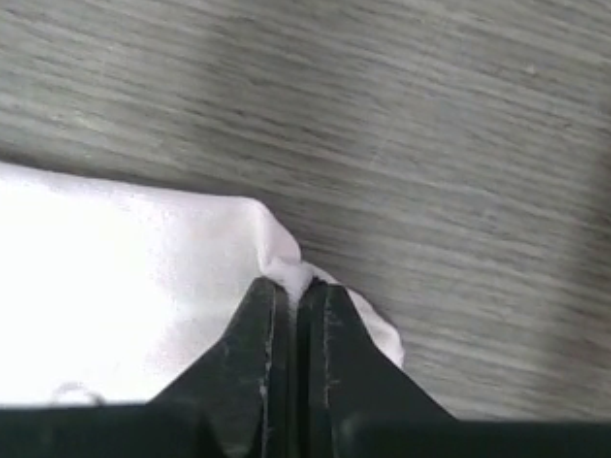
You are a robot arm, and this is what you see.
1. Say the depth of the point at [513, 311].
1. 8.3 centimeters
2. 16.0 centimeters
2.
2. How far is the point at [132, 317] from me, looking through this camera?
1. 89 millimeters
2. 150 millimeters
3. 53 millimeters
2.
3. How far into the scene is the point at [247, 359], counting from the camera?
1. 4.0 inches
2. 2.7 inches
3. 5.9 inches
1.
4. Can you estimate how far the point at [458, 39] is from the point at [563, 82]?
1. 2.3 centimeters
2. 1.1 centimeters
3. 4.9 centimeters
1.
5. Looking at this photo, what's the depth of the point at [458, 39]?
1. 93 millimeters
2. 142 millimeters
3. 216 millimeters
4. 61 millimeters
2.
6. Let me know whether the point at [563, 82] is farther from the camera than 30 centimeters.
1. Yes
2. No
2.
